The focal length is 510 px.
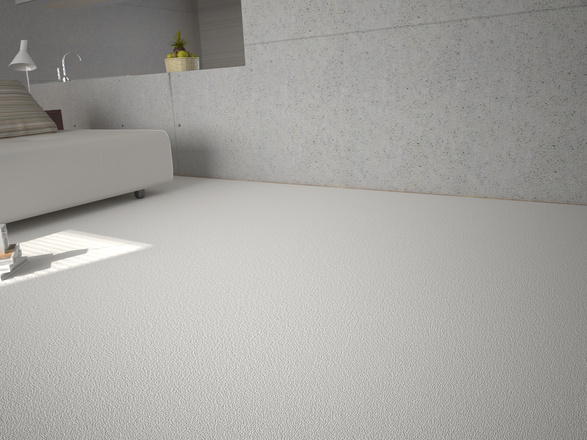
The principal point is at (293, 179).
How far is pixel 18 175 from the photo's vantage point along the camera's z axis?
3.14m

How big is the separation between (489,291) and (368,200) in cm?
165

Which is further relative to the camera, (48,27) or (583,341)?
(48,27)

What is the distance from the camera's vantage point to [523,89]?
10.5 ft

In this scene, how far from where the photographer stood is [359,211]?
328 centimetres

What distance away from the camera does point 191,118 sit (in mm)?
4834

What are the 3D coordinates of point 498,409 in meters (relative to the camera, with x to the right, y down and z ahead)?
(0.51, 0.57, 1.26)

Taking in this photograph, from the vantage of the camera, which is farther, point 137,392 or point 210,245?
point 210,245

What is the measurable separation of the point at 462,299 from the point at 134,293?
132cm

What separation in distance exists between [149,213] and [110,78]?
96.2 inches

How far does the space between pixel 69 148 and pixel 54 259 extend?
3.47 ft

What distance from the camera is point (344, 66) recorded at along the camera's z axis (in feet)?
12.6

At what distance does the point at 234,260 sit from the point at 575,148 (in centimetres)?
219

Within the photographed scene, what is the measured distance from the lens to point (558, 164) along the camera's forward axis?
125 inches

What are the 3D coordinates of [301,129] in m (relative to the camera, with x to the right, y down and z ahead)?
(0.06, -0.41, 4.17)

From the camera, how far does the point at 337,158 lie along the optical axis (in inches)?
159

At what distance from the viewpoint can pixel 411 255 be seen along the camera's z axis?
2395 millimetres

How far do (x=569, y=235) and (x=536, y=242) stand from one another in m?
0.23

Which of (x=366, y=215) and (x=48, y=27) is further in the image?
(x=48, y=27)

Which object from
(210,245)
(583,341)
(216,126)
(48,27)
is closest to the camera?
(583,341)

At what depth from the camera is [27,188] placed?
3.19 meters

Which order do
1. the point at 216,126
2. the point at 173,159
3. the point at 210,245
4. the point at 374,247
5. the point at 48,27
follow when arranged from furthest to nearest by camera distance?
the point at 48,27
the point at 173,159
the point at 216,126
the point at 210,245
the point at 374,247

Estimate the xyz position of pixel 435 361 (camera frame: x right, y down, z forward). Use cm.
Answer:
(42, 54, 149)
